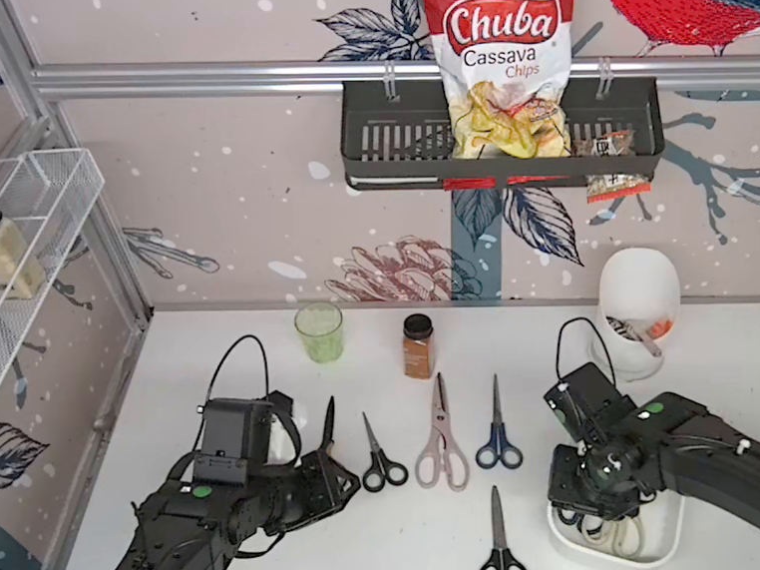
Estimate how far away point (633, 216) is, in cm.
117.8
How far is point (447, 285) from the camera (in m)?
1.259
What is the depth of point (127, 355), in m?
1.230
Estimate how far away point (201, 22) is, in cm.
91.8
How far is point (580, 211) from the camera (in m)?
1.178
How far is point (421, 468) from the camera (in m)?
1.029
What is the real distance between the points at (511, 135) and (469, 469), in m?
0.453
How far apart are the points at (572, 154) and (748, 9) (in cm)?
28.8
